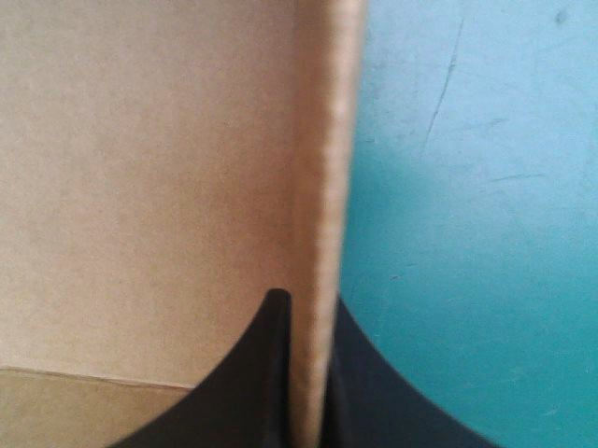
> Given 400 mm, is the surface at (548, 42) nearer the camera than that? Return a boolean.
true
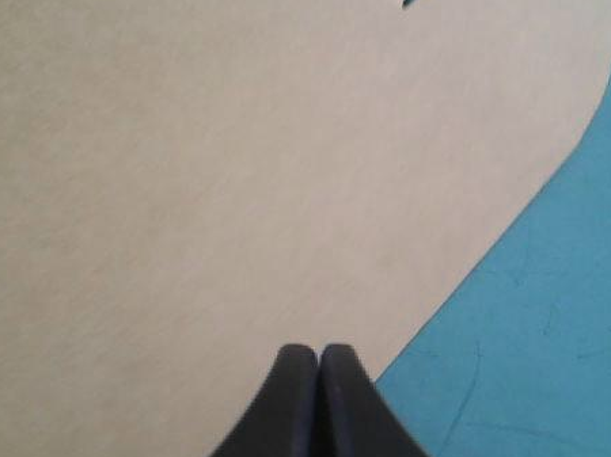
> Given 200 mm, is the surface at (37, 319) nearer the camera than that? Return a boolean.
false
